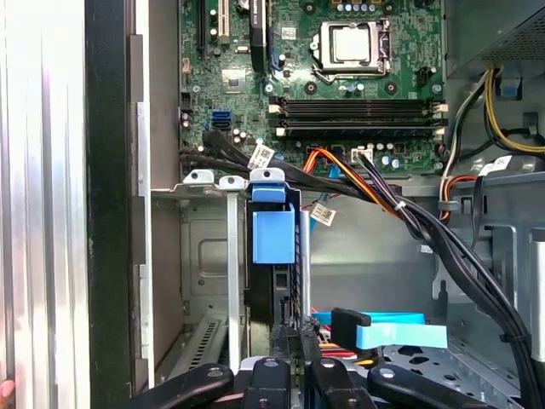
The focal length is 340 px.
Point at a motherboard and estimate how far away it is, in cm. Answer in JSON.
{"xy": [290, 76], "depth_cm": 31.0}
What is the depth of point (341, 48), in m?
0.307
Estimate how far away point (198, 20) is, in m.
0.300
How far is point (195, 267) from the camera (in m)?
0.320
